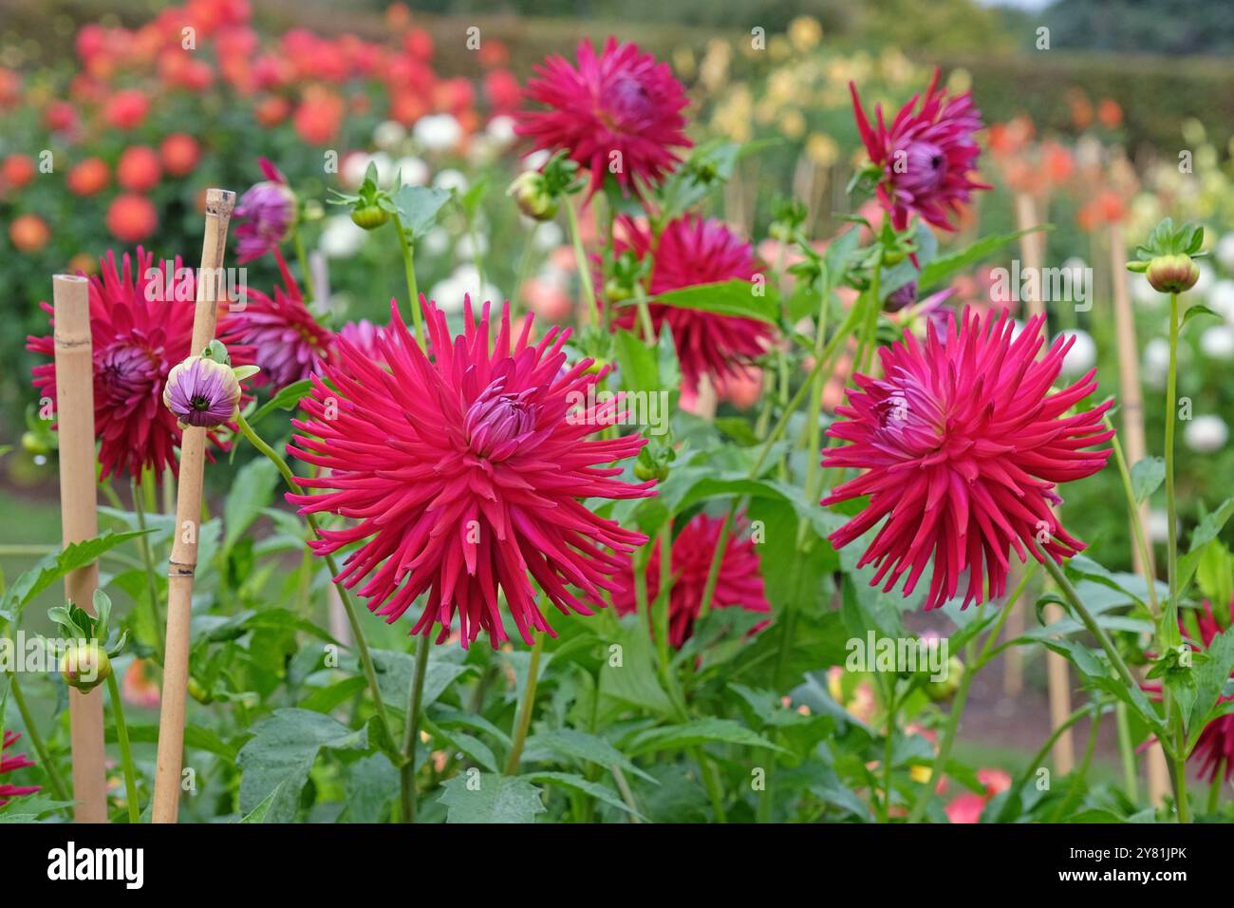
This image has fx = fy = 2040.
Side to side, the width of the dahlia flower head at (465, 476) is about 6 inches.
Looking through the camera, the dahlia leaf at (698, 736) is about 38 inches away.
